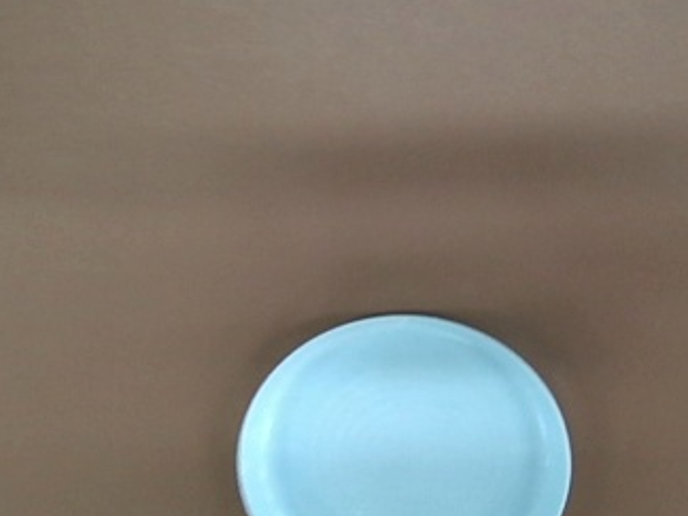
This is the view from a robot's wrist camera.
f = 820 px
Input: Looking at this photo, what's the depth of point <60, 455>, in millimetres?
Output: 496 millimetres
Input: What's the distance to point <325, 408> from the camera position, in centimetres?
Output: 46.2 centimetres
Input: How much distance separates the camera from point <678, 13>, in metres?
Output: 0.393 metres
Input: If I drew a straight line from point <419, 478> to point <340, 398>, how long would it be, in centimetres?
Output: 6.6 centimetres
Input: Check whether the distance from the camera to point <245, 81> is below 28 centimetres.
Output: Nope
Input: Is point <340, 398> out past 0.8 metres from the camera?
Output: Nope
